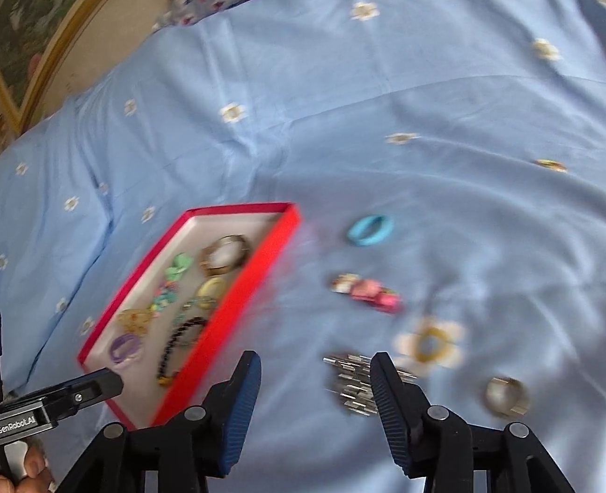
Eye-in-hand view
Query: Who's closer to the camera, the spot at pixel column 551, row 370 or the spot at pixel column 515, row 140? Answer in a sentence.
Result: Of the spot at pixel column 551, row 370 and the spot at pixel column 515, row 140, the one in front from the camera's view is the spot at pixel column 551, row 370.
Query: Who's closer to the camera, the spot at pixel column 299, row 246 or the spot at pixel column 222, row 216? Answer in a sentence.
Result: Of the spot at pixel column 299, row 246 and the spot at pixel column 222, row 216, the one in front from the camera's view is the spot at pixel column 299, row 246.
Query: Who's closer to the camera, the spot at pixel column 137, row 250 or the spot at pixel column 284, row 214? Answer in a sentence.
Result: Of the spot at pixel column 137, row 250 and the spot at pixel column 284, row 214, the one in front from the camera's view is the spot at pixel column 284, row 214.
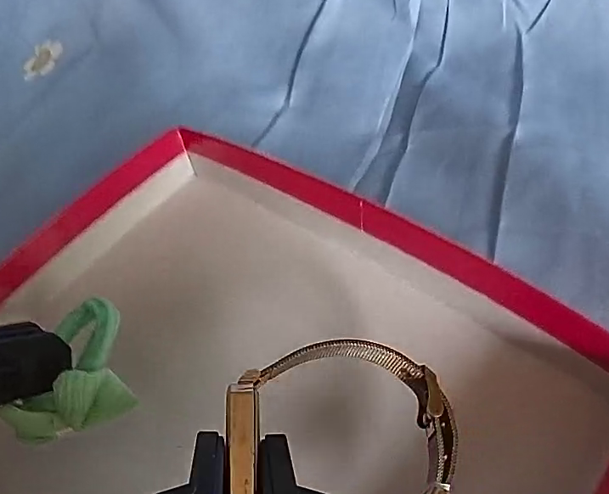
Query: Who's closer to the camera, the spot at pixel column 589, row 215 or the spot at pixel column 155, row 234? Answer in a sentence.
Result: Of the spot at pixel column 589, row 215 and the spot at pixel column 155, row 234, the one in front from the camera's view is the spot at pixel column 589, row 215.
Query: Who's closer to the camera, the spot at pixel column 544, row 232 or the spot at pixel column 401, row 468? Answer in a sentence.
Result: Of the spot at pixel column 544, row 232 and the spot at pixel column 401, row 468, the one in front from the camera's view is the spot at pixel column 401, row 468.
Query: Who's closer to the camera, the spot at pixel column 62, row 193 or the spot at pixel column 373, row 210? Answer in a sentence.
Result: Of the spot at pixel column 62, row 193 and the spot at pixel column 373, row 210, the one in front from the camera's view is the spot at pixel column 373, row 210.
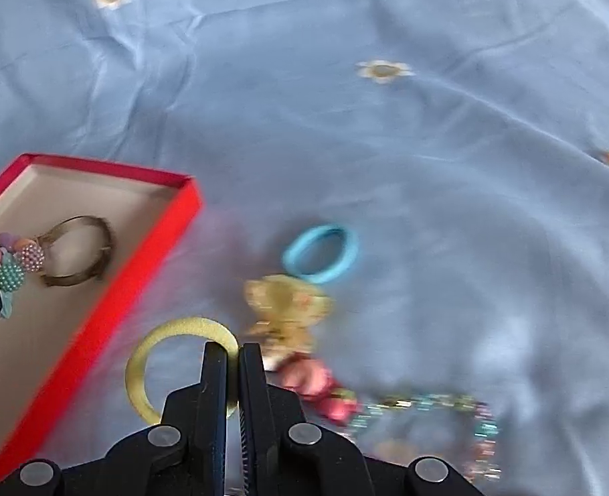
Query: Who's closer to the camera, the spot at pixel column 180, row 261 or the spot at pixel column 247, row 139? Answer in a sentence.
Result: Of the spot at pixel column 180, row 261 and the spot at pixel column 247, row 139, the one in front from the camera's view is the spot at pixel column 180, row 261.
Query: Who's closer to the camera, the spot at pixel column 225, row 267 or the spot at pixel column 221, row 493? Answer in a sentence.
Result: Of the spot at pixel column 225, row 267 and the spot at pixel column 221, row 493, the one in front from the camera's view is the spot at pixel column 221, row 493.
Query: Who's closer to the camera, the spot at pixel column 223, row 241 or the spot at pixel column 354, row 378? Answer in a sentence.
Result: Of the spot at pixel column 223, row 241 and the spot at pixel column 354, row 378, the one in front from the camera's view is the spot at pixel column 354, row 378.
